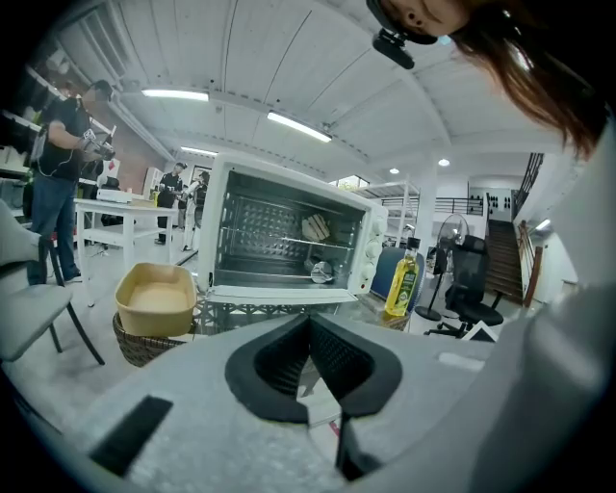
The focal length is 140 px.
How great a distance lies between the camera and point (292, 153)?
386.4 centimetres

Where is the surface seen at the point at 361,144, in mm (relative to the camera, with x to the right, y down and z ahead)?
(1191, -2184, 2807)

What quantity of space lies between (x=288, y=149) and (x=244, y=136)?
4.033 feet

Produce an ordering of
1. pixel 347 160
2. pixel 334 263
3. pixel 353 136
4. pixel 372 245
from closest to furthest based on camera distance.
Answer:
pixel 372 245, pixel 334 263, pixel 353 136, pixel 347 160

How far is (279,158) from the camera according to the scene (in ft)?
13.630

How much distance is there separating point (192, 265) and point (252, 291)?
280mm

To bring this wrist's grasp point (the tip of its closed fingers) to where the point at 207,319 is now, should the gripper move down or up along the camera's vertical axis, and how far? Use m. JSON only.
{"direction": "down", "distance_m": 0.078}

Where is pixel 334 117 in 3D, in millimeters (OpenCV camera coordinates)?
(477, -2276, 2165)

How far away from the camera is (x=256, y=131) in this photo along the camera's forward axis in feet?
9.496

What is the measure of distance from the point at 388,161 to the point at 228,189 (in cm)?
362.7

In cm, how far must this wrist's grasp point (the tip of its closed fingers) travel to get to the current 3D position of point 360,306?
30.7

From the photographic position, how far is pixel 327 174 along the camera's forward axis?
4711 millimetres

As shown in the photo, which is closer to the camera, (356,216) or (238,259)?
(356,216)

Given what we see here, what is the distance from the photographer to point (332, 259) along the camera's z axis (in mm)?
445

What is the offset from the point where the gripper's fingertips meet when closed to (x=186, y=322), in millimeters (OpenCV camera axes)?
(-170, 54, 34)

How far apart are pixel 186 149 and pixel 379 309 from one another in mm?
5334

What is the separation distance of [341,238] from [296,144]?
387.2 cm

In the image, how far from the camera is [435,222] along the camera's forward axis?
577.8 centimetres

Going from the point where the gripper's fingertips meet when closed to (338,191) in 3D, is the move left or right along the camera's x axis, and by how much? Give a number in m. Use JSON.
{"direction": "right", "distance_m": 0.056}

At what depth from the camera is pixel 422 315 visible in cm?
153.2

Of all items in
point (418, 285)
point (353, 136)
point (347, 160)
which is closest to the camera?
point (418, 285)

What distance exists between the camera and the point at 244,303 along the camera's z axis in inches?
9.07

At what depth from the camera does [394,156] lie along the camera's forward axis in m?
2.651

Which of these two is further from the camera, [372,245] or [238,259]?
[238,259]

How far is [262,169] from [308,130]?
105.07 inches

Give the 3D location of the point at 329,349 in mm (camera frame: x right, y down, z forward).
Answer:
(14, 69, 81)

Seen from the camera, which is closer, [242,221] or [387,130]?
[242,221]
